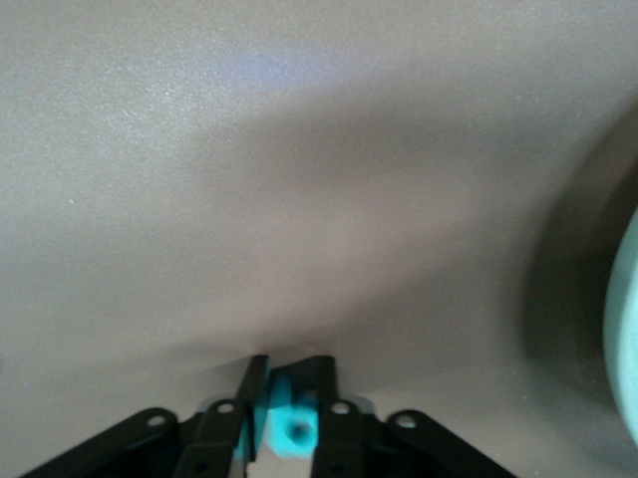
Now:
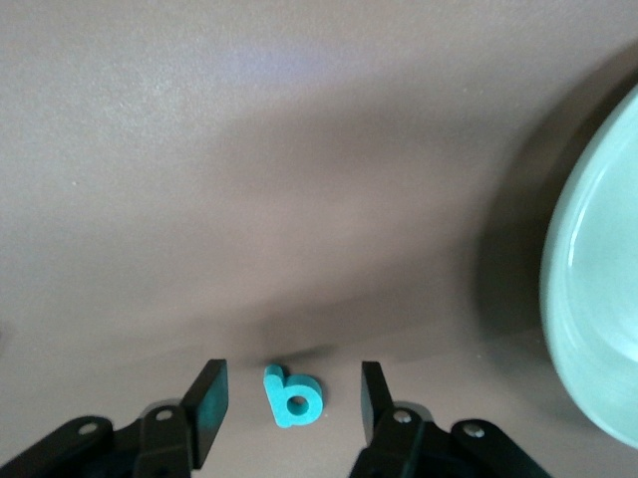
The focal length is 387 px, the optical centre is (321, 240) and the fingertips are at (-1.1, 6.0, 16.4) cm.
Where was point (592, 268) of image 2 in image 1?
out of view
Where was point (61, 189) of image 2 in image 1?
[57, 208]
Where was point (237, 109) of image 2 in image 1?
[257, 118]
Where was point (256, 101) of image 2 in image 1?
[279, 109]
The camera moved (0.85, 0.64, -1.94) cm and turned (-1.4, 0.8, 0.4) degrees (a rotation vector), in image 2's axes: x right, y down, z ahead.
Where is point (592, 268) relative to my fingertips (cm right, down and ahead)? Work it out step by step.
Match in image 1: out of view, so can't triangulate
Depth by eye ≈ 16.3 cm
Right of the camera ≈ 11.6 cm
Down from the camera ≈ 1.2 cm
From the fingertips = (right, down, depth) - fingertips = (11.6, 1.2, 16.3) - (-1.1, 6.0, 16.4) = (12.7, -4.8, -0.1) cm
Between the fingers? no
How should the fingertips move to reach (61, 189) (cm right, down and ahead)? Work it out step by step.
Match in image 1: (57, 208)
Lens distortion: small
Without the rotation = (57, 208) rotated by (1.4, -0.8, -0.4) degrees = (48, 200)
Shift in x = 48 - 61 = -13 px
Pixels from centre = 48 - 321 = -273 px
Depth = (focal length × move right - pixels from centre × move ahead) / shift = (387 × 0.85 - (-273) × (-1.94)) / (-13) = (328.95 - 529.62) / (-13) = -200.67 / (-13) = 15.4 cm
Right of the camera ≈ -10.5 cm
Down from the camera ≈ -2.1 cm
From the fingertips = (right, down, depth) - fingertips = (-10.5, -2.1, 15.4) - (-1.1, 6.0, 16.4) = (-9.4, -8.1, -1.0) cm
Between the fingers? no
